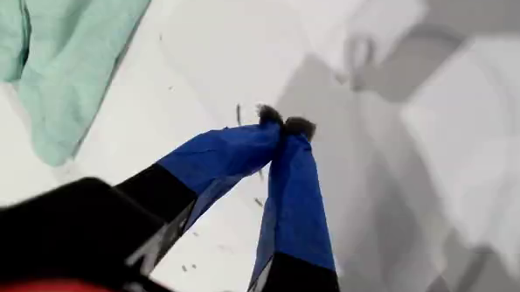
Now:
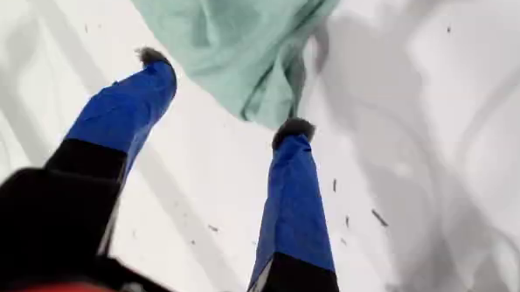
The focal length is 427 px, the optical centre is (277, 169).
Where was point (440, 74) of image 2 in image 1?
out of view
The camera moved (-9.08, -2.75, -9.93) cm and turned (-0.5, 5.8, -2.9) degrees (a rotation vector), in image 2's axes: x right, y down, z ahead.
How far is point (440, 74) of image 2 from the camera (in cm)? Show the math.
Same point in image 1: out of view, so can't triangulate
Depth by eye ≈ 24.9 cm
